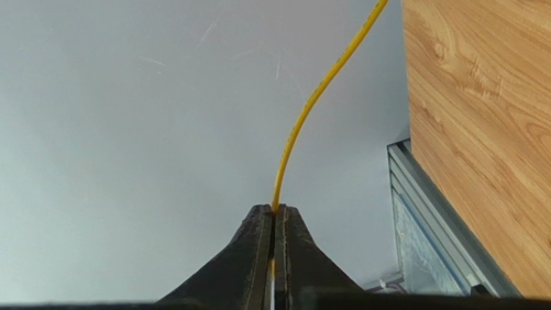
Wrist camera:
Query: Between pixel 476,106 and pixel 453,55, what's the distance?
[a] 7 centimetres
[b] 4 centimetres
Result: [b] 4 centimetres
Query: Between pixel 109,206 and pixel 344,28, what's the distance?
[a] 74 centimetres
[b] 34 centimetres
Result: [b] 34 centimetres
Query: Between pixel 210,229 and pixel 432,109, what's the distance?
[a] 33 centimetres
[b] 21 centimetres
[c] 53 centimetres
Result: [a] 33 centimetres
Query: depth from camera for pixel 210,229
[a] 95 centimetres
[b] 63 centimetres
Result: [b] 63 centimetres
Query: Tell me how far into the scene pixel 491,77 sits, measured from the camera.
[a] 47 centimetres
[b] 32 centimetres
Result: [b] 32 centimetres
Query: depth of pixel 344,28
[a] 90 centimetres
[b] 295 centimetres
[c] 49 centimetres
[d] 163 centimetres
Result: [c] 49 centimetres
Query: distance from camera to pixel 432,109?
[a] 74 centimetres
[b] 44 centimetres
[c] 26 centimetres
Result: [b] 44 centimetres
